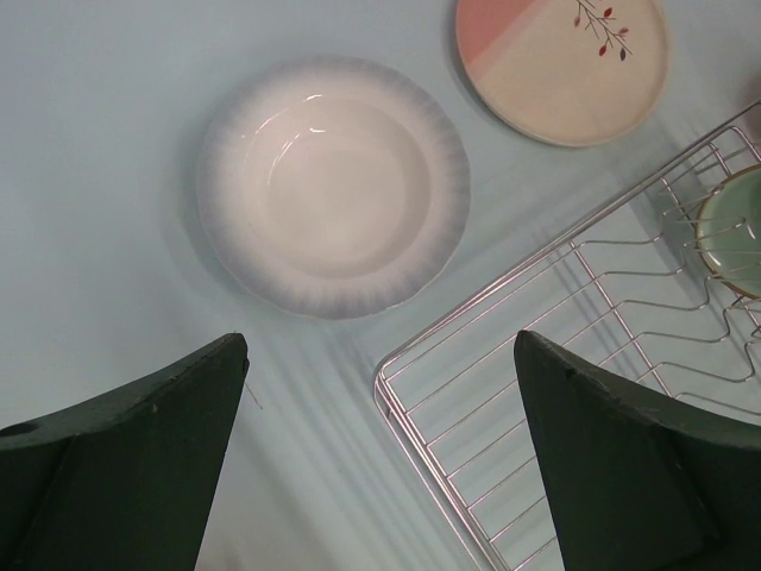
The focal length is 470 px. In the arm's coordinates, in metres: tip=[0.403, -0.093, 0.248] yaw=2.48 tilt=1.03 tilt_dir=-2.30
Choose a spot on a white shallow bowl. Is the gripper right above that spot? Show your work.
White shallow bowl: pixel (340, 184)
Going straight down, the gripper lands at: (351, 351)
Error right in the picture ≈ -0.010 m
Error up in the picture ≈ 0.137 m
Picture right, in the arm's axes = (cos(yaw), sin(yaw)) = (cos(2.48), sin(2.48)) = (-0.789, 0.614)
Picture up, in the arm's axes = (-sin(yaw), cos(yaw)) = (-0.614, -0.789)
Move = error right · picture right + error up · picture up = -0.010 · (-0.789, 0.614) + 0.137 · (-0.614, -0.789) = (-0.076, -0.114) m
Goal = tip + move = (0.403, -0.093) + (-0.076, -0.114) = (0.327, -0.207) m
Length of the move = √((-0.076)² + (-0.114)²) = 0.137 m
Lined up (within 0.02 m)? 0.137 ≥ 0.02, so no
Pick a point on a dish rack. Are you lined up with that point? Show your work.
Dish rack: pixel (612, 307)
Going straight down, the gripper lands at: (351, 351)
Error right in the picture ≈ 0.233 m
Error up in the picture ≈ 0.038 m
Picture right, in the arm's axes = (cos(yaw), sin(yaw)) = (cos(2.48), sin(2.48)) = (-0.789, 0.614)
Picture up, in the arm's axes = (-sin(yaw), cos(yaw)) = (-0.614, -0.789)
Move = error right · picture right + error up · picture up = 0.233 · (-0.789, 0.614) + 0.038 · (-0.614, -0.789) = (-0.207, 0.113) m
Goal = tip + move = (0.403, -0.093) + (-0.207, 0.113) = (0.196, 0.020) m
Length of the move = √((-0.207)² + 0.113²) = 0.236 m
Lined up (within 0.02 m)? 0.236 ≥ 0.02, so no
